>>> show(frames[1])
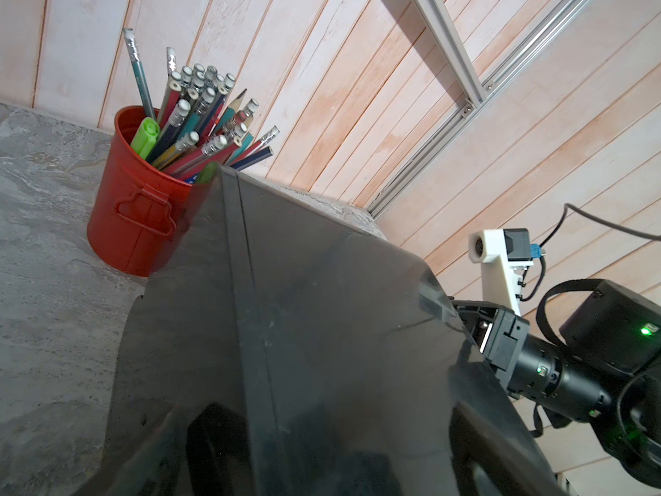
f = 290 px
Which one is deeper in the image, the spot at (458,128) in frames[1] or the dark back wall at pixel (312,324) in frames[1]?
spot at (458,128) in frames[1]

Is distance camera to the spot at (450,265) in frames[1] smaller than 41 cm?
no

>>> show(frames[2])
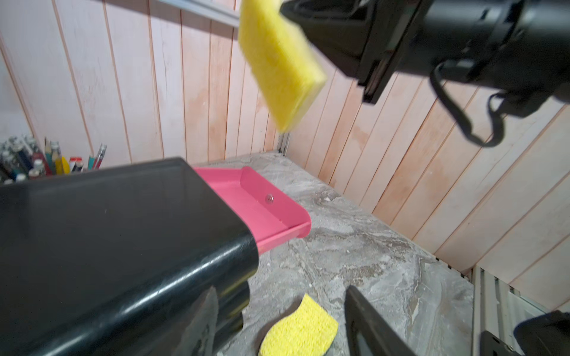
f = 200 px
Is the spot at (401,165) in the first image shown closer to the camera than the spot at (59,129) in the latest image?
no

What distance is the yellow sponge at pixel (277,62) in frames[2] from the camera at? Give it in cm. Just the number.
17.0

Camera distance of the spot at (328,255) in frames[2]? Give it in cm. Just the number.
43.6

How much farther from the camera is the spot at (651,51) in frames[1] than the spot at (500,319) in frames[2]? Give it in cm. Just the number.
17.3

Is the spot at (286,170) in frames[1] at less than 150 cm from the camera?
yes

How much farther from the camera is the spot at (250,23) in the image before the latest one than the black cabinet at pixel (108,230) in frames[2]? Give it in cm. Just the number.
23.3

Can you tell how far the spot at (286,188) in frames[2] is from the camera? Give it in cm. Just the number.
61.0

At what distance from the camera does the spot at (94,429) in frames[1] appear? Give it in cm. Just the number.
18.4

